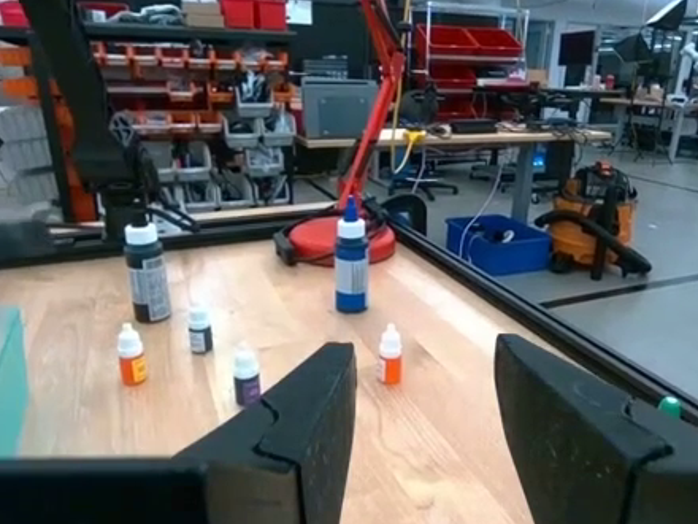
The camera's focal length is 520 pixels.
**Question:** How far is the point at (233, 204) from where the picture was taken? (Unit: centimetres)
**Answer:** approximately 238 centimetres

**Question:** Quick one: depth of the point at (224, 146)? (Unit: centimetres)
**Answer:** approximately 242 centimetres

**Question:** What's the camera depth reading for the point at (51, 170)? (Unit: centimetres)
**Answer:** approximately 261 centimetres

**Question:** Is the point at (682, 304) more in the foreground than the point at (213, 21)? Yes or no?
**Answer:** no

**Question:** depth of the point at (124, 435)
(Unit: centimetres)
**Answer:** approximately 36 centimetres

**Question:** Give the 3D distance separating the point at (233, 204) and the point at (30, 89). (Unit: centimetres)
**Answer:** approximately 105 centimetres

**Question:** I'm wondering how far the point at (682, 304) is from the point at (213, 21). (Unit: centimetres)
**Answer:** approximately 264 centimetres

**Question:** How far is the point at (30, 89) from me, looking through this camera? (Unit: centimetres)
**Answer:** approximately 240 centimetres

